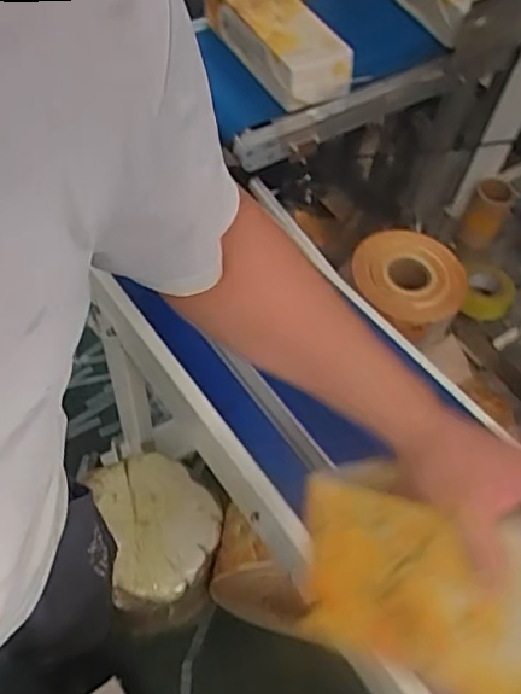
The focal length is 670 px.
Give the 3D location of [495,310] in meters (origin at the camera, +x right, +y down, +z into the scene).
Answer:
(0.543, -0.084, 1.564)

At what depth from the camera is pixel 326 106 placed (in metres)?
1.209

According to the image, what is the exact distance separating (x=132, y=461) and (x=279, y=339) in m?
0.786

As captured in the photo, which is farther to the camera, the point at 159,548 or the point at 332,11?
the point at 332,11

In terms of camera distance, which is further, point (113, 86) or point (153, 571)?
point (153, 571)

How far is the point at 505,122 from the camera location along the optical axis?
1585 mm

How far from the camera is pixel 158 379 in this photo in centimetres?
105.2

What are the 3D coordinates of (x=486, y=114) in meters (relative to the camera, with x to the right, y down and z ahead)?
(0.534, -0.549, 1.576)

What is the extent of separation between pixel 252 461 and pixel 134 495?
359 millimetres

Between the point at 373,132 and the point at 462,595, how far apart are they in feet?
6.016

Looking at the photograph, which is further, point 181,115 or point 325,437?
point 325,437

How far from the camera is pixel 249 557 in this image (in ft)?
3.434

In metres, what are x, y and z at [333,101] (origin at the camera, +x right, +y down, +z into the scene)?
(0.133, -0.447, 1.214)

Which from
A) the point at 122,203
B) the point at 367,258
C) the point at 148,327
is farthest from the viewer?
the point at 367,258

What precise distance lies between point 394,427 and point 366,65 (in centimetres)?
121.5

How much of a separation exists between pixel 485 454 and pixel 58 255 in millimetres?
333

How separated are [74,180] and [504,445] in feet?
1.144

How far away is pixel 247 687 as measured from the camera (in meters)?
1.606

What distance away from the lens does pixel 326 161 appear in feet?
6.400

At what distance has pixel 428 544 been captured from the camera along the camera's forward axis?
48.8cm

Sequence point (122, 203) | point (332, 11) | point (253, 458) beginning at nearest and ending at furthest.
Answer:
1. point (122, 203)
2. point (253, 458)
3. point (332, 11)

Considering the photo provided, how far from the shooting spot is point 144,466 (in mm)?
1214

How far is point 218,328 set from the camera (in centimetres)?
53.0
